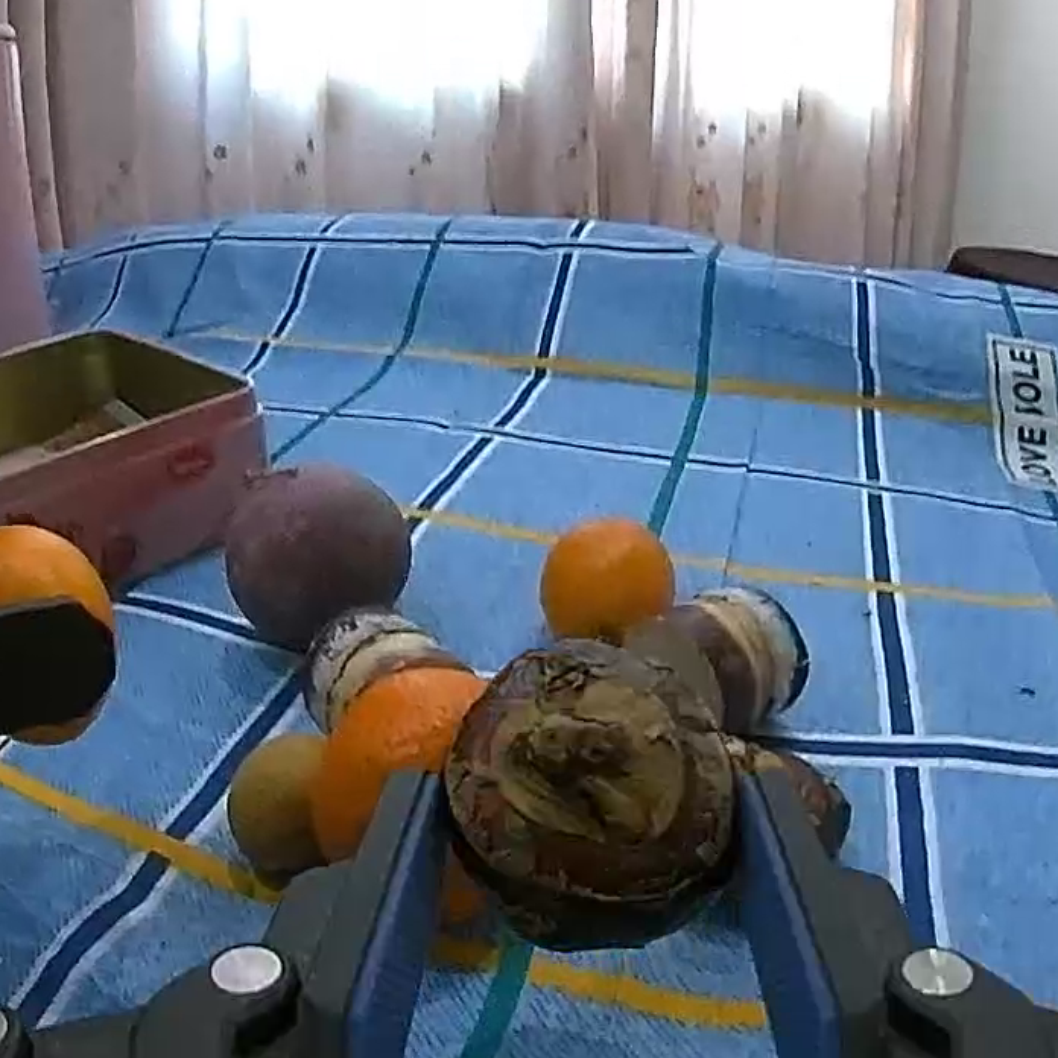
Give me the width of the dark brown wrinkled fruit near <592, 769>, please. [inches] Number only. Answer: 1.4
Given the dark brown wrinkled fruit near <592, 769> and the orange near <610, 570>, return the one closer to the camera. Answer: dark brown wrinkled fruit
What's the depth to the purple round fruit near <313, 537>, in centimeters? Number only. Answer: 21.9
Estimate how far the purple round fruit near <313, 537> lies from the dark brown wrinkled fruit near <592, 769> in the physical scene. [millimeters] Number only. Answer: 132
